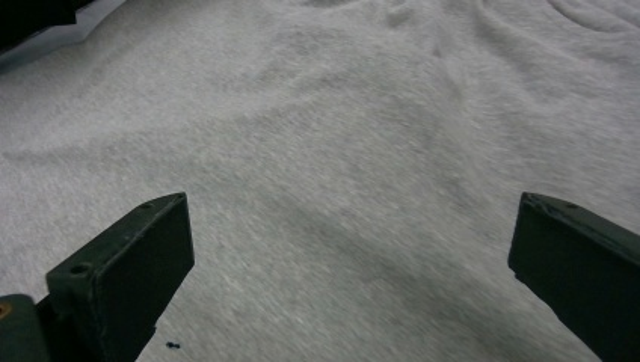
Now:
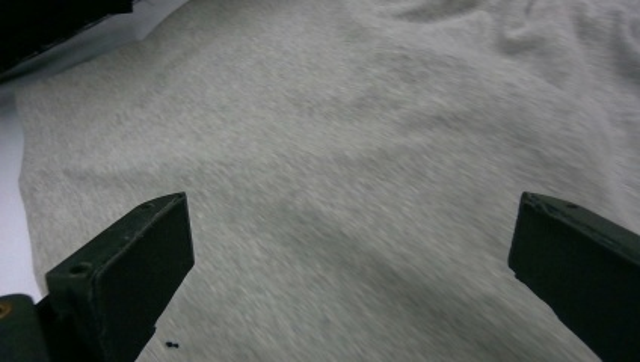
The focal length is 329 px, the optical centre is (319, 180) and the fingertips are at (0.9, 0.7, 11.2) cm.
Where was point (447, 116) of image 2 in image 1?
[330, 78]
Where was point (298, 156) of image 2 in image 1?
[205, 120]
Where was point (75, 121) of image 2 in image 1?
[18, 114]
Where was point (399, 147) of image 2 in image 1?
[289, 105]
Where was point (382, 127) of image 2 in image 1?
[280, 93]
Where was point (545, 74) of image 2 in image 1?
[414, 39]
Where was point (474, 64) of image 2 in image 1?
[352, 33]
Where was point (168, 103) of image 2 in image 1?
[103, 92]
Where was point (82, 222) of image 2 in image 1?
[19, 194]
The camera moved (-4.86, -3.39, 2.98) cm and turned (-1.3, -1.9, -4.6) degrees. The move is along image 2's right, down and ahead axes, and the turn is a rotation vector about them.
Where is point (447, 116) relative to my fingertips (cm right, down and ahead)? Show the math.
In image 1: (330, 78)
Lens distortion: small
With the camera's turn undone = (330, 78) rotated by (1.3, 1.9, 4.6) degrees = (350, 71)
Parallax in x = 350 - 447 = -97 px
Pixels from centre = 350 - 319 = 31 px
Depth = (focal length * move right - pixels from centre * move ahead) / parallax = (329 * (-4.86) - 31 * 2.98) / (-97) = (-1598.94 - 92.38) / (-97) = -1691.32 / (-97) = 17.4 cm
Right of the camera = (x - centre x) * depth / focal length = (447 - 319) * 17.4 / 329 = 6.8 cm
Down from the camera = (y - centre y) * depth / focal length = (116 - 180) * 17.4 / 329 = -3.4 cm
From the fingertips = (right, down, depth) - fingertips = (6.8, -3.4, 17.4) - (0.9, 0.7, 11.2) = (5.9, -4.1, 6.2) cm
Between the fingers? no
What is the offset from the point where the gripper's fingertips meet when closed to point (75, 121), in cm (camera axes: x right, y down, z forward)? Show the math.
In image 1: (18, 114)
Lens distortion: small
With the camera's turn undone = (18, 114) rotated by (1.3, 1.9, 4.6) degrees = (42, 85)
Parallax in y = 85 - 121 = -36 px
Pixels from centre = 85 - 180 = -95 px
Depth = (focal length * move down - pixels from centre * move ahead) / parallax = (329 * (-3.39) - (-95) * 2.98) / (-36) = (-1115.31 - (-283.1)) / (-36) = -832.21 / (-36) = 23.1 cm
Right of the camera ≈ -17.3 cm
Down from the camera ≈ -4.2 cm
From the fingertips = (right, down, depth) - fingertips = (-17.3, -4.2, 23.1) - (0.9, 0.7, 11.2) = (-18.2, -4.9, 11.9) cm
Between the fingers? no
